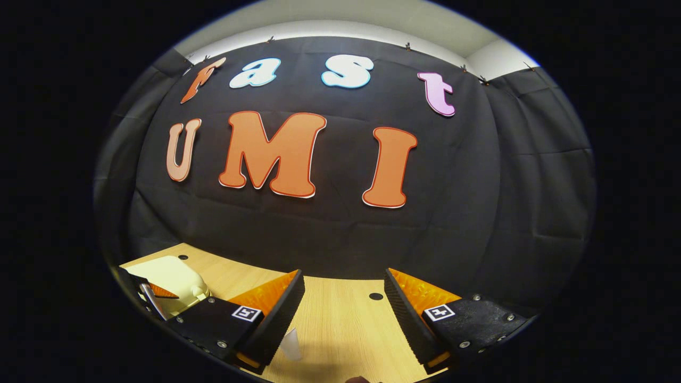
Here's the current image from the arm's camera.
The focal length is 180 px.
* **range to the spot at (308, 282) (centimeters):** 58.4
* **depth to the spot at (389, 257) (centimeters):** 61.0
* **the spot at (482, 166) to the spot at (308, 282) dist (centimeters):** 94.1
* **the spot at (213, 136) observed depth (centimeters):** 48.0
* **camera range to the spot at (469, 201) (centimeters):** 59.2
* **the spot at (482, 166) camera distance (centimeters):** 57.1
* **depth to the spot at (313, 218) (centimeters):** 55.5
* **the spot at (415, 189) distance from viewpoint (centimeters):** 56.8
